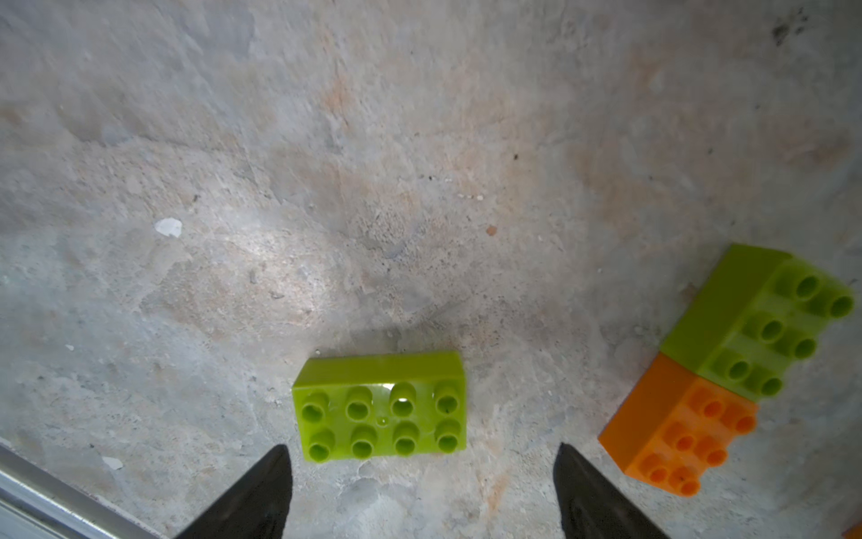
Which side of the orange brick at pixel (678, 421) needs a block so the lime lego brick at pixel (375, 405) can't slide sideways into it, left or right, from the camera's view?
Answer:
left
If the photo were rotated 90 degrees clockwise, would the orange brick at pixel (678, 421) appear below or above the lime lego brick at pixel (375, 405)?
Answer:
below
